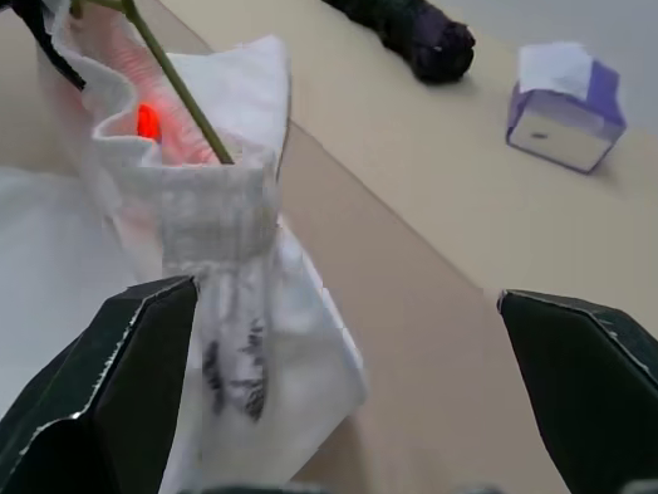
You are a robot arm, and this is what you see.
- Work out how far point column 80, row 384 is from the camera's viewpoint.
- Roughly 2.3 in from the viewpoint.
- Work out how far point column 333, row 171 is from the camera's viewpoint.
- Roughly 16.1 in from the viewpoint.
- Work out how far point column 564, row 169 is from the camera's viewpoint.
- Roughly 19.3 in from the viewpoint.
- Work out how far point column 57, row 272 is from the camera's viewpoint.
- Roughly 11.3 in from the viewpoint.
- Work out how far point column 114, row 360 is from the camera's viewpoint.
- Roughly 2.5 in from the viewpoint.
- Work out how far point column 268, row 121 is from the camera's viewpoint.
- Roughly 17.0 in from the viewpoint.
